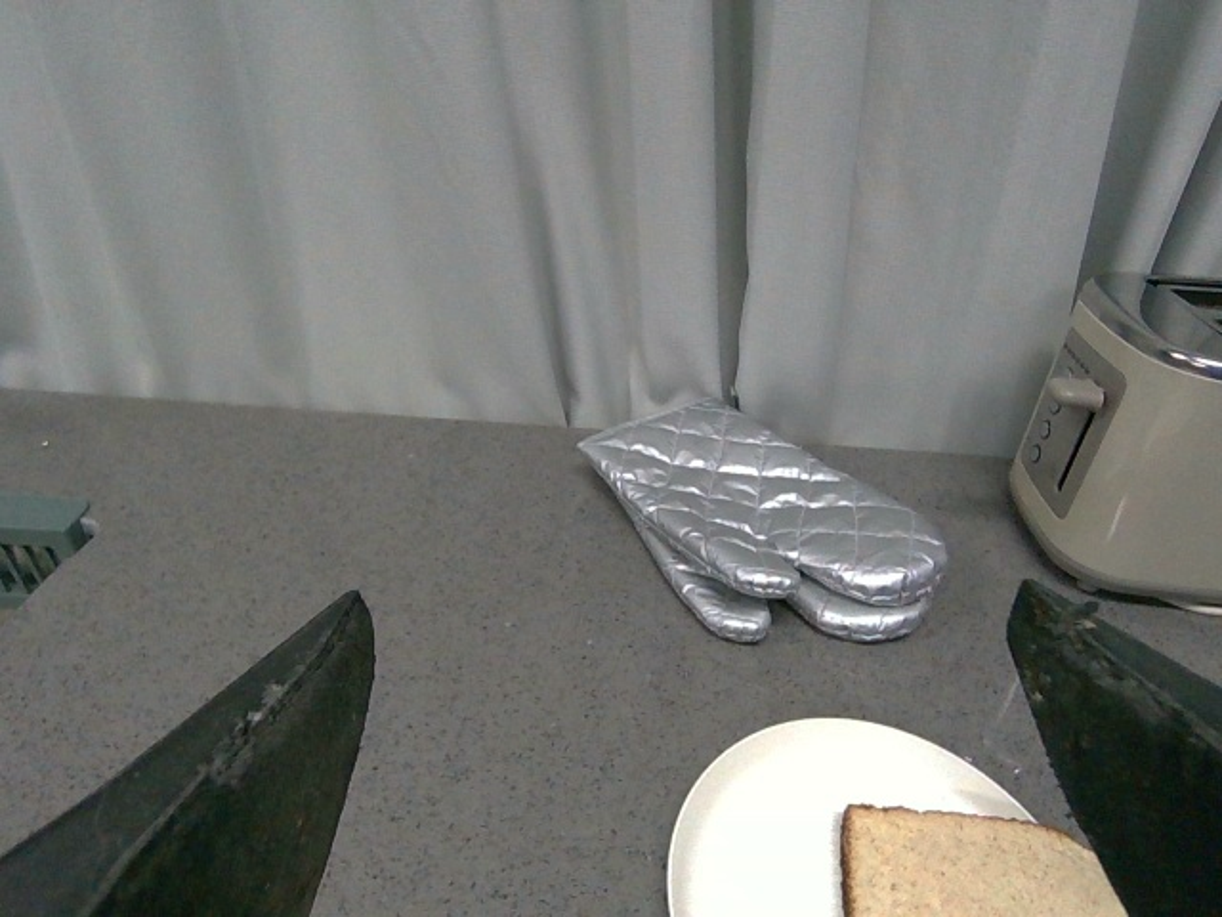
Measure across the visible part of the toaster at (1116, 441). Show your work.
True size ≈ 23.0 cm
Edge pixels: (1116, 274), (1116, 591)
Size in pixels = 591 − 274 = 317 px
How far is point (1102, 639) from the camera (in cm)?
8.4
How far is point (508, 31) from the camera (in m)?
0.540
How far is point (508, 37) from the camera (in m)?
0.542
